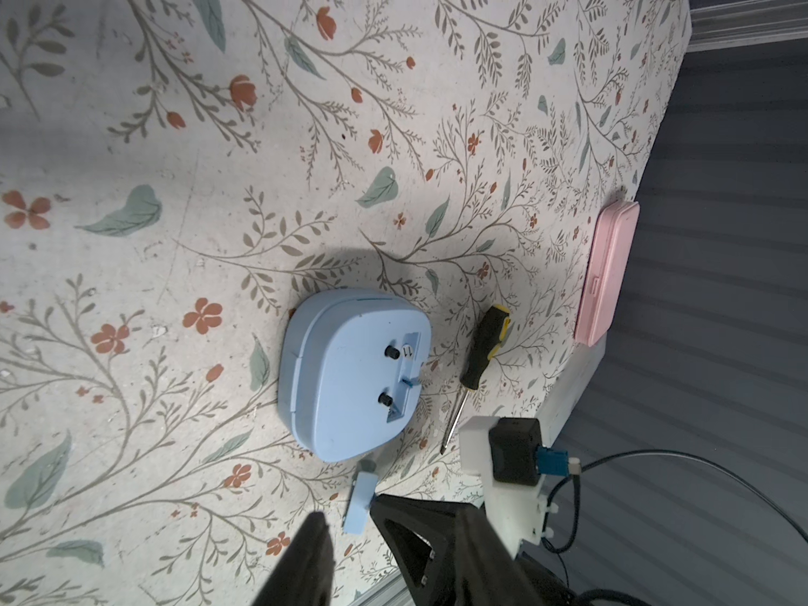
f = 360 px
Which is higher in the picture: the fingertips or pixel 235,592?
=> the fingertips
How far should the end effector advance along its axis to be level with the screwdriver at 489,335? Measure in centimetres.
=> 23.6
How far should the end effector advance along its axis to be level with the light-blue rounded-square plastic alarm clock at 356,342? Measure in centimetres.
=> 10.3
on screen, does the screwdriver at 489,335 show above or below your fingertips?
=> above
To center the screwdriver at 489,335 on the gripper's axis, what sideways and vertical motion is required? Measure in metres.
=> 0.094 to the right, 0.075 down
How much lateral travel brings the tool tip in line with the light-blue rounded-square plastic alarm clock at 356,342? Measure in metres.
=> 0.017 to the left
